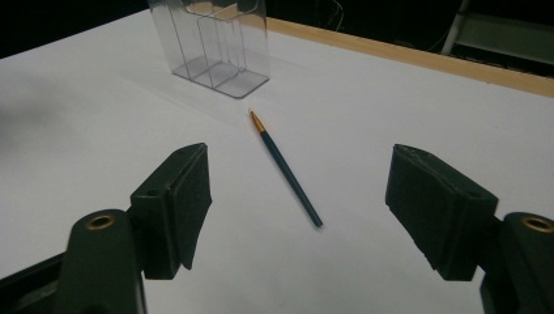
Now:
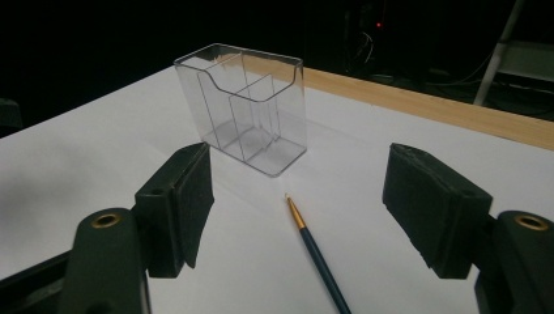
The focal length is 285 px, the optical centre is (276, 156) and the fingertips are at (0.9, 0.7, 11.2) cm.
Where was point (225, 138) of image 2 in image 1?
[195, 70]
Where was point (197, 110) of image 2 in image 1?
[170, 49]
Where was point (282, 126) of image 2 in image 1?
[248, 61]
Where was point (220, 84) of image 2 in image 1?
[188, 8]
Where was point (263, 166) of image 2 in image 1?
[229, 91]
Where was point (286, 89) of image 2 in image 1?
[250, 15]
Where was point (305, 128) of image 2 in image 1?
[268, 62]
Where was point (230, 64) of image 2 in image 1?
out of view
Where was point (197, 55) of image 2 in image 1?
out of view
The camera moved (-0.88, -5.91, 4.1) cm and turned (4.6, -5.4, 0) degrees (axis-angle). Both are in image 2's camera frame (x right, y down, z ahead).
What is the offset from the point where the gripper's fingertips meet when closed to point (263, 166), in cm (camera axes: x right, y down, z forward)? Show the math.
In image 1: (229, 91)
Lens distortion: small
Corrected for the turn = (229, 91) rotated by (-4.6, 5.4, 0) degrees = (257, 115)
Parallax in y = 115 - 166 = -51 px
Pixels from centre = 115 - 156 = -41 px
Depth = (focal length × move down - pixels from centre × move ahead) / parallax = (285 × (-5.91) - (-41) × 4.1) / (-51) = (-1684.35 - (-168.1)) / (-51) = -1516.25 / (-51) = 29.7 cm
Right of the camera = (x - centre x) × depth / focal length = (263 - 276) × 29.7 / 285 = -1.4 cm
Down from the camera = (y - centre y) × depth / focal length = (166 - 156) × 29.7 / 285 = 1.0 cm
Offset = (right, down, depth) - fingertips = (-1.4, 1.0, 29.7) - (0.9, 0.7, 11.2) = (-2.3, 0.3, 18.5) cm
Would the fingertips close on that exact spot? no
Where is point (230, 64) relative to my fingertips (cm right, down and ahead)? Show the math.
In image 1: out of view, so can't triangulate
Depth by eye ≈ 31.3 cm
Right of the camera = (x - centre x) × depth / focal length = (230 - 276) × 31.3 / 285 = -5.1 cm
Down from the camera = (y - centre y) × depth / focal length = (64 - 156) × 31.3 / 285 = -10.1 cm
Offset = (right, down, depth) - fingertips = (-5.1, -10.1, 31.3) - (0.9, 0.7, 11.2) = (-6.0, -10.8, 20.1) cm
Would the fingertips close on that exact spot? no
